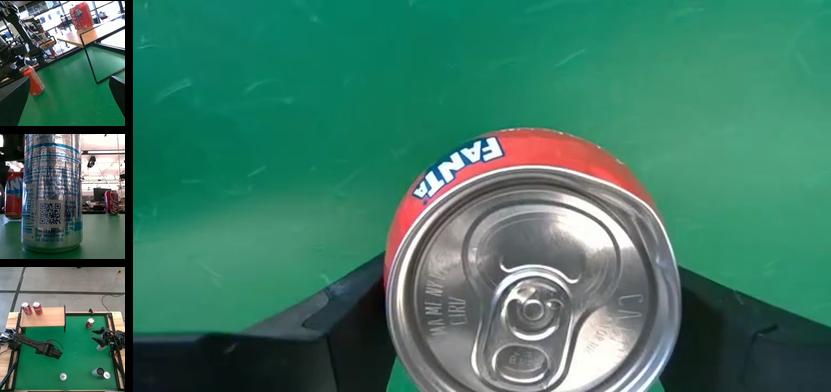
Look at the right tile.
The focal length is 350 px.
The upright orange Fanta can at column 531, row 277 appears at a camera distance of sixty-seven millimetres.
